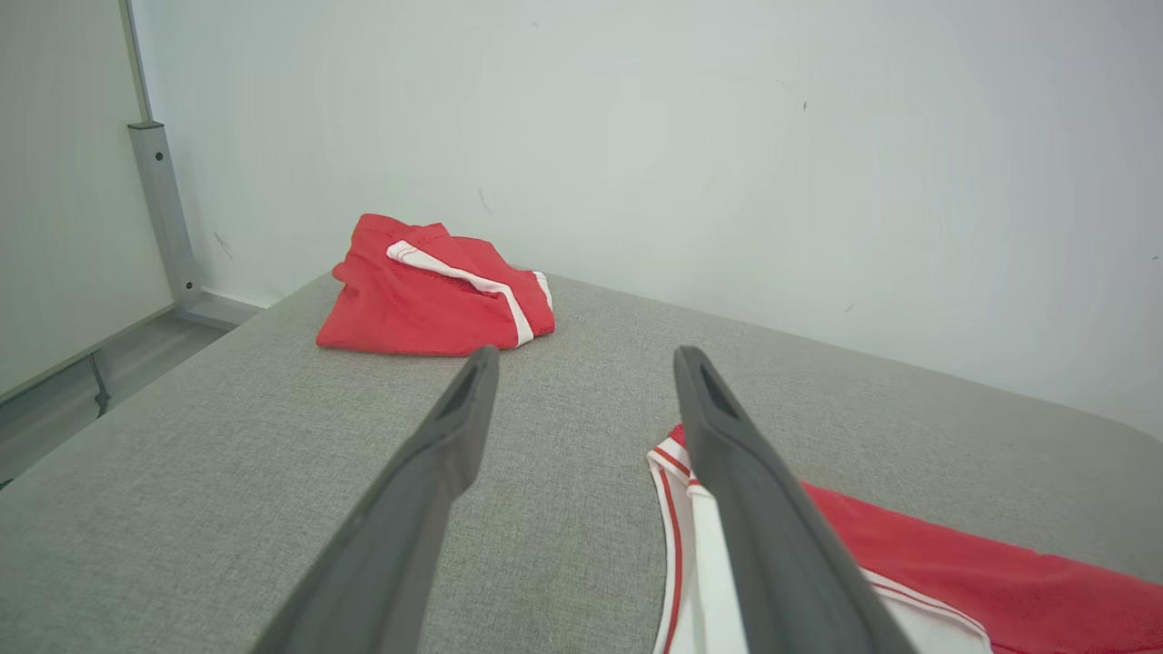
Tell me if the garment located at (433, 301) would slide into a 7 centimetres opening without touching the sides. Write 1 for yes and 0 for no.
0

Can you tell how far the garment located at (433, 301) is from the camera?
34.0 centimetres

